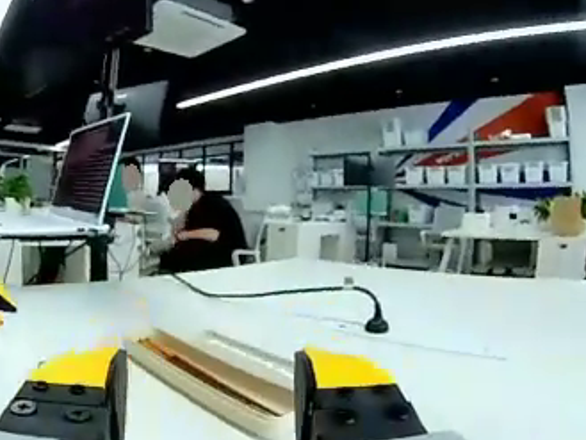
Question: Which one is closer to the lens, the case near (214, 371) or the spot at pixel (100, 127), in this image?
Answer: It looks like the case near (214, 371) is nearer.

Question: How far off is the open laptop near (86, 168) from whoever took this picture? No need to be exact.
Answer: Estimated at 0.76 m.

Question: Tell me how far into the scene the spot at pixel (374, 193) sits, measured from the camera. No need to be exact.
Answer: Close to 4.06 m.

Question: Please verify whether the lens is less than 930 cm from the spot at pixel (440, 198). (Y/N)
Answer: Y

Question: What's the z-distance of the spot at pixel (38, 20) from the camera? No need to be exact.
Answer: 0.78 m from the camera.

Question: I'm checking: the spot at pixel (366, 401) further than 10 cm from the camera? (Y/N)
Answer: N

